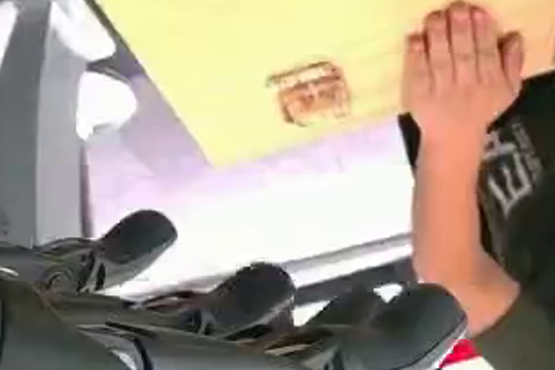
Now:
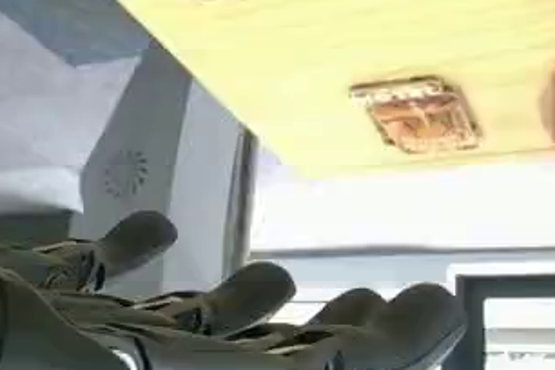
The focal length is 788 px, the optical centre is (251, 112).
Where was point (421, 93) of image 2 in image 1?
[317, 75]
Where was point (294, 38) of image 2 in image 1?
[237, 44]
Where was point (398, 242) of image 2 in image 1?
[209, 273]
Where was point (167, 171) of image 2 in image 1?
[31, 221]
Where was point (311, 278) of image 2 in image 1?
hidden
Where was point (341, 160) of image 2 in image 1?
[248, 143]
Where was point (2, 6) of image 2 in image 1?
out of view
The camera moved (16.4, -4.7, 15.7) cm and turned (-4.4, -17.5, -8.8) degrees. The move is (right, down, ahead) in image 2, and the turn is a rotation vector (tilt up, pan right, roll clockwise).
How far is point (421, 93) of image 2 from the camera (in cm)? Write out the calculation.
Match in image 1: (317, 75)
Lens distortion: small
Corrected for the turn = (317, 75) rotated by (4.4, 17.5, 8.8) degrees = (585, 40)
Parallax in x = 585 - 421 = 164 px
Pixels from centre = 585 - 251 = 334 px
Depth = (focal length × move right - pixels from centre × move ahead) / parallax = (788 × 16.4 - 334 × 15.7) / 164 = (12923.2 - 5243.8) / 164 = 7679.4 / 164 = 46.8 cm
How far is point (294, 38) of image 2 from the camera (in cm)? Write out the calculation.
Match in image 1: (237, 44)
Lens distortion: small
Corrected for the turn = (237, 44) rotated by (4.4, 17.5, 8.8) degrees = (501, -4)
Parallax in x = 501 - 294 = 207 px
Pixels from centre = 501 - 251 = 250 px
Depth = (focal length × move right - pixels from centre × move ahead) / parallax = (788 × 16.4 - 250 × 15.7) / 207 = (12923.2 - 3925) / 207 = 8998.2 / 207 = 43.5 cm
